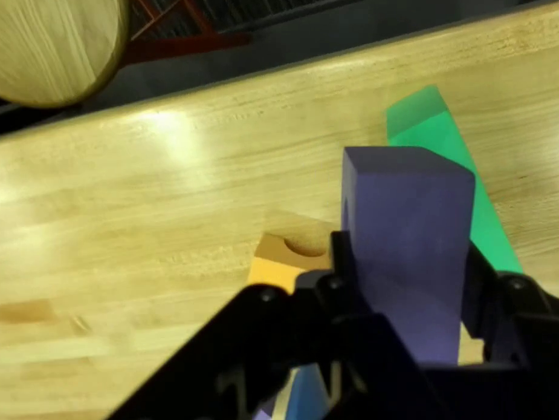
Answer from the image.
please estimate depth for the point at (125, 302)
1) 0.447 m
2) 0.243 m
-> 1
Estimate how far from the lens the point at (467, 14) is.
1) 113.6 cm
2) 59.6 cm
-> 1
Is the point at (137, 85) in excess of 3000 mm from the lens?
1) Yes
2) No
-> 2
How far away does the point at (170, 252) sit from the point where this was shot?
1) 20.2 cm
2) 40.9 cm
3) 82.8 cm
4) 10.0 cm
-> 2
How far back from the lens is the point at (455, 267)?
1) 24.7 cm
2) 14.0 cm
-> 2
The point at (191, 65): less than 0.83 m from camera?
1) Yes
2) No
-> 2
